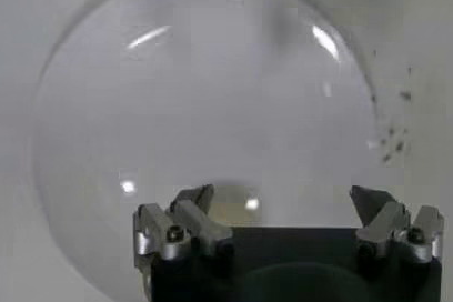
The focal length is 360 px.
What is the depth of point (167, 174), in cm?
34.6
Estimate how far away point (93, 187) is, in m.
0.33
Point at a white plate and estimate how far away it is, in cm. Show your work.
Pixel: (203, 89)
Opposite edges: (36, 181), (357, 64)
Size in pixels = √((357 − 36)² + (181 − 64)²) = 342 px
Physical size ≈ 31.4 cm
Distance from the camera = focal length × physical size ÷ size in pixels = 360 × 31.4 ÷ 342 = 33.1 cm
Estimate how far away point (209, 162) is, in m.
0.35
